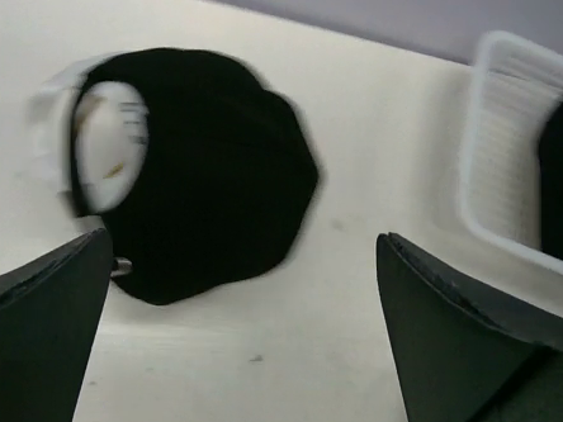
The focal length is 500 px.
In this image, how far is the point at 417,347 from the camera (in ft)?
0.38

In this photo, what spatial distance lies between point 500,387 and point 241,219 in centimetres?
24.6

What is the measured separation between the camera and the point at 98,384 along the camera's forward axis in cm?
46.3

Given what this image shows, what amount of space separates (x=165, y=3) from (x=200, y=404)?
0.45 metres

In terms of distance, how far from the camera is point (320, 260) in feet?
1.85

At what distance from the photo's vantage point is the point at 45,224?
1.582ft

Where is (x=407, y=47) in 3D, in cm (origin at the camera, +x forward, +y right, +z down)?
(68.8, 17.5, -22.8)

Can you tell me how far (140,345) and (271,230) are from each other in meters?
0.23

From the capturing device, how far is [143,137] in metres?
0.28

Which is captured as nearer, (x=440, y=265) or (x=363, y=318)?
(x=440, y=265)

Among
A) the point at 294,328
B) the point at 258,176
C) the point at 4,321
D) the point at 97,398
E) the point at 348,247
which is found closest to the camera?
the point at 4,321

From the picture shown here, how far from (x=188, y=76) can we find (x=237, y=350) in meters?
0.31

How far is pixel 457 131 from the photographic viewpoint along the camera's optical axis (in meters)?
0.67

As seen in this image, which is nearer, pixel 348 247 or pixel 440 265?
pixel 440 265

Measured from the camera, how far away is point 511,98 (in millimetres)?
680

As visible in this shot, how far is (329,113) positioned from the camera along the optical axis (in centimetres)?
61.6

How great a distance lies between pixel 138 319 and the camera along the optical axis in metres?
0.49

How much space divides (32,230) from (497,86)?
1.956ft

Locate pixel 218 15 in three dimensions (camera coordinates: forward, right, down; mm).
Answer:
(602, -78, -242)

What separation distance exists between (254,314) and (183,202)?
260 mm

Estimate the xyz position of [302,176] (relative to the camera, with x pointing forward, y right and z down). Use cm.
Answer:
(33.8, 1.4, -2.3)

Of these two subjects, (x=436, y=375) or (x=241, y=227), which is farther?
(x=241, y=227)

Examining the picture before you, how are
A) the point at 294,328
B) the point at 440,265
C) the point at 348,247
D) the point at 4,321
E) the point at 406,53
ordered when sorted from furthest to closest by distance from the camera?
the point at 406,53 > the point at 348,247 > the point at 294,328 > the point at 440,265 > the point at 4,321
